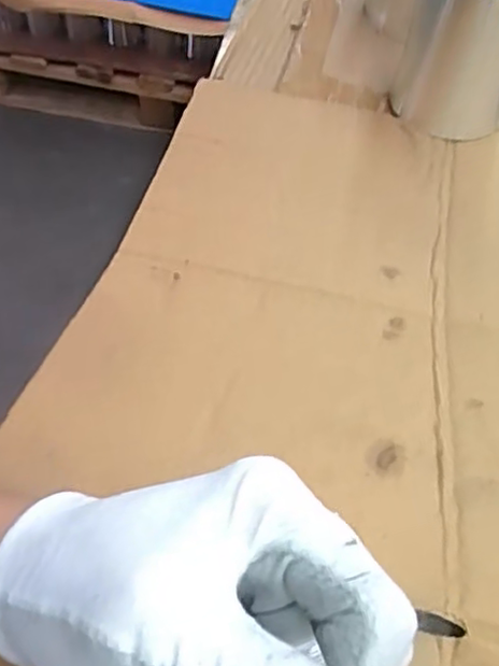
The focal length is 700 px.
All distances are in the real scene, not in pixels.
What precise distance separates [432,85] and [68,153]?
3.876 feet

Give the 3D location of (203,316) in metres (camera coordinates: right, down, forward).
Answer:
(-0.026, -0.009, 0.395)

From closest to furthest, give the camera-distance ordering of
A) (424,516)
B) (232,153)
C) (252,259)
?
(424,516) < (252,259) < (232,153)

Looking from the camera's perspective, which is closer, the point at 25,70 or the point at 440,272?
the point at 440,272

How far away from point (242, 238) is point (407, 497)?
8.41 inches

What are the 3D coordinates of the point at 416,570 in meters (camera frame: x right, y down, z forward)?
(0.066, 0.094, 0.279)

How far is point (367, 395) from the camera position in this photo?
14.02 inches

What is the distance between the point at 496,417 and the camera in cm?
35.7

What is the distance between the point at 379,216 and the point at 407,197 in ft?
0.098

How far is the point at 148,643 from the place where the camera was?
0.503 feet

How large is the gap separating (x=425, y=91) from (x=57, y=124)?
4.202ft

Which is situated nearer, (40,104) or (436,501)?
(436,501)

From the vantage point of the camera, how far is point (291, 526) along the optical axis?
18.2 centimetres

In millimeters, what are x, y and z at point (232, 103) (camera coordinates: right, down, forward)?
(-13, -179, 547)

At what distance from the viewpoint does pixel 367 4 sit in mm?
639

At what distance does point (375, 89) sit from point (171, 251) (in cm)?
25.1

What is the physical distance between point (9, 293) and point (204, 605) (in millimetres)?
1365

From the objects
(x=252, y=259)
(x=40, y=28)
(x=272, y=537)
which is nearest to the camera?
(x=272, y=537)

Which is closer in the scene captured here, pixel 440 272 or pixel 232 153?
pixel 440 272

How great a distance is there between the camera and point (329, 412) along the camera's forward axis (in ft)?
1.118

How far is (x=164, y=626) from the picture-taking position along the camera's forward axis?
0.156 metres

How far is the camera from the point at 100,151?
150.2 centimetres

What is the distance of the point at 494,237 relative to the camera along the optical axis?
478mm
